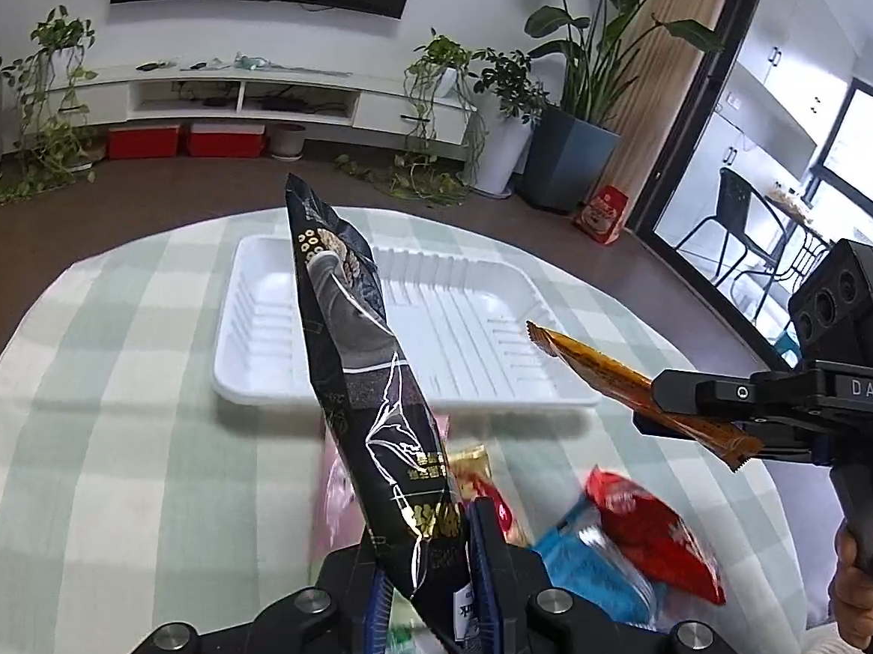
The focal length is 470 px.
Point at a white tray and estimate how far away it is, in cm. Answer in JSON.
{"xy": [455, 312], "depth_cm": 41.5}
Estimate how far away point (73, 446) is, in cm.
20.9
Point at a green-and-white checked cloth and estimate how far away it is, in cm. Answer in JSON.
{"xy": [115, 501], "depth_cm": 19.9}
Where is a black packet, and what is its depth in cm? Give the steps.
Pixel: (381, 423)
Edges: (338, 448), (431, 413)
Size in pixels = √((431 − 338)² + (448 − 413)²) = 99 px
Actual size ≈ 2.3 cm
Distance from the camera = focal length × actual size / size in pixels = 470 × 2.3 / 99 = 10.9 cm
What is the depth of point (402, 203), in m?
1.751
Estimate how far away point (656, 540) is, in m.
0.256
